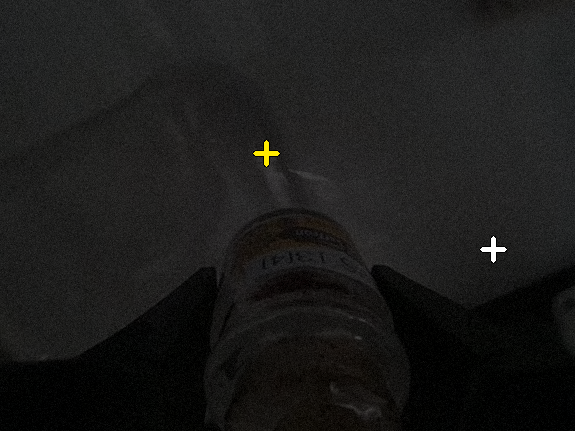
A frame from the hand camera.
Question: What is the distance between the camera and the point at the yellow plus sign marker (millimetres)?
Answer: 261 millimeters

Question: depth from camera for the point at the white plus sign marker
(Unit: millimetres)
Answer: 295 millimeters

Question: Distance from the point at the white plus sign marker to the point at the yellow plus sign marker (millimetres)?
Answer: 181 millimeters

